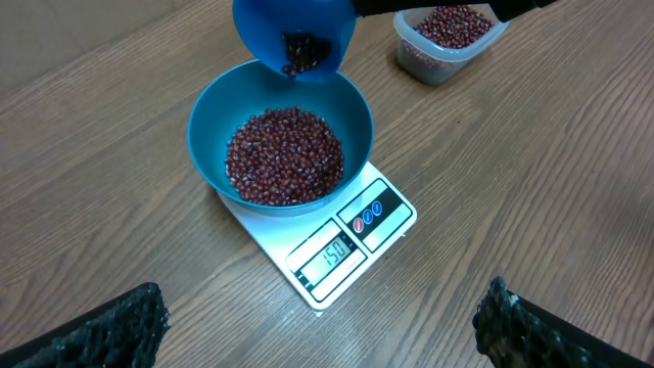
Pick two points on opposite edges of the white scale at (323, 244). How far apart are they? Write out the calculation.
Real size ≈ 15.0 cm
Opposite edges: (269, 256), (370, 165)
Size in the image = √((370 - 269)² + (256 - 165)²) = 136 px
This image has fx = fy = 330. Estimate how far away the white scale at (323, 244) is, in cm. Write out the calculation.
Depth = focal length × real size / size in the image = 330 × 15.0 / 136 = 36.4 cm
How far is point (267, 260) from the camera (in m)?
0.346
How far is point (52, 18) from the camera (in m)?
0.472
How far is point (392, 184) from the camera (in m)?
0.395
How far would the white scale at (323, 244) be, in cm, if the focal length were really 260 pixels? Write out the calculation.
Depth = focal length × real size / size in the image = 260 × 15.0 / 136 = 28.7 cm
